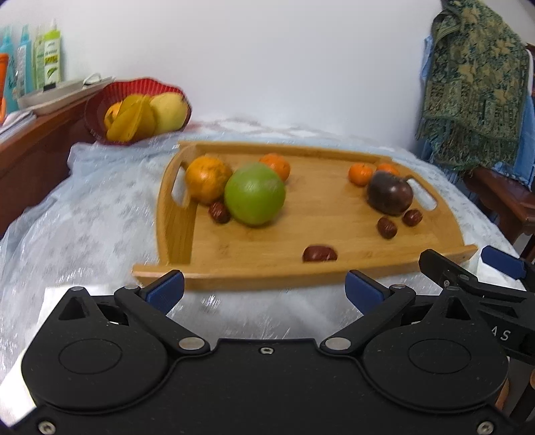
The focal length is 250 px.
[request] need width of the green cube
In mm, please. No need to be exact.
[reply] green cube not found
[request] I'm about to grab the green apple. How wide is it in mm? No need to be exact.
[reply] 56
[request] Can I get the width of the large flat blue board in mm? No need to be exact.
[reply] can't see any large flat blue board
